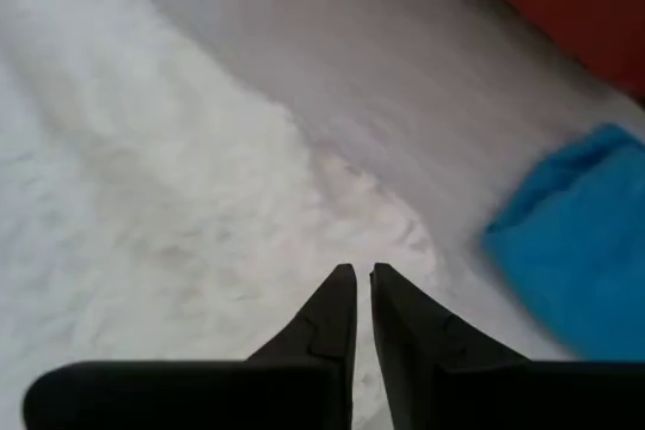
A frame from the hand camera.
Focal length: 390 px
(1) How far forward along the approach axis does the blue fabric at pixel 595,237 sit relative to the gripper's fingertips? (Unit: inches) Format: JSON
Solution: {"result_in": 4.8}
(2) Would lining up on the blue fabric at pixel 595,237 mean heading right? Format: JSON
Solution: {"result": true}
